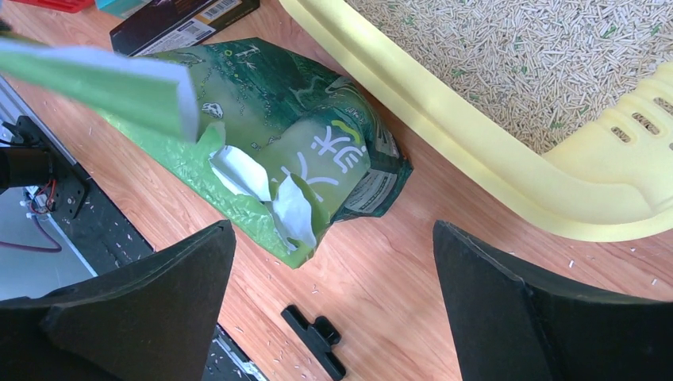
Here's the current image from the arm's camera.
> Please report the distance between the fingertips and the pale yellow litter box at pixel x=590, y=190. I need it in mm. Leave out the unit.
161
